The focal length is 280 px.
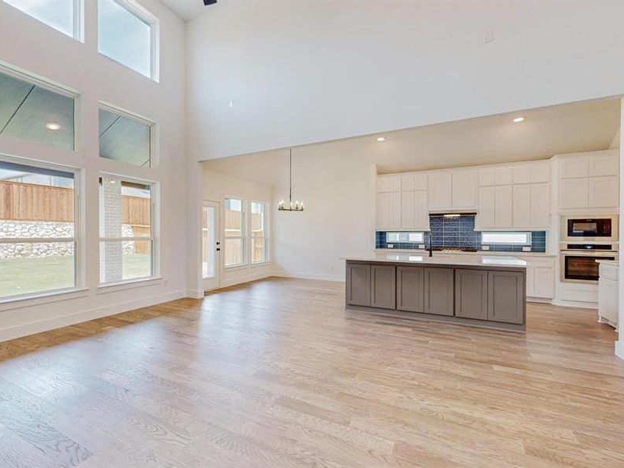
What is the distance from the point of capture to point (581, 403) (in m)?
2.13

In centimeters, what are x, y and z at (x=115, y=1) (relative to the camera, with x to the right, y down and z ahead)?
(-328, -389, 481)

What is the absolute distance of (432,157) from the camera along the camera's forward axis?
242 inches

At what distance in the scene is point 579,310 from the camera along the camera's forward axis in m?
4.72

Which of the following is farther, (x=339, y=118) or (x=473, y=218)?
(x=473, y=218)

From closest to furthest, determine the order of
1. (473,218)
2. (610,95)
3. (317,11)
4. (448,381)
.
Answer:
(448,381) → (610,95) → (317,11) → (473,218)

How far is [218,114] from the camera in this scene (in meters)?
5.46

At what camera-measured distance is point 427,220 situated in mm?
6464

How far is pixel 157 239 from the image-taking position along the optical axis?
534cm

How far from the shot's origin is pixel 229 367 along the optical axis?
274 cm

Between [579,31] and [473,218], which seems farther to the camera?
[473,218]

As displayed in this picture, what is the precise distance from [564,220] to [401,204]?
3.00 meters

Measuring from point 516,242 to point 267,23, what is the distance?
6.47m

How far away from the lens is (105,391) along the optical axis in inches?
93.1

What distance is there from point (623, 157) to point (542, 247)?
3.20 m

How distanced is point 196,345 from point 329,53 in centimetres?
454

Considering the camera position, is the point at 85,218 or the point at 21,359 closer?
the point at 21,359

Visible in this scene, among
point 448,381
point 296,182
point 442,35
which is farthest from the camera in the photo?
point 296,182

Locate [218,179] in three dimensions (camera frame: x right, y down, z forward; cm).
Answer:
(-225, -132, 683)

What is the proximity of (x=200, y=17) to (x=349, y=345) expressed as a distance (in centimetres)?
664

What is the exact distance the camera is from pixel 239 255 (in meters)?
7.72

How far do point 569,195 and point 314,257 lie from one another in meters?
5.68

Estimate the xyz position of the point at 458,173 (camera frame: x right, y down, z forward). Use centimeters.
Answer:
(320, -132, 613)
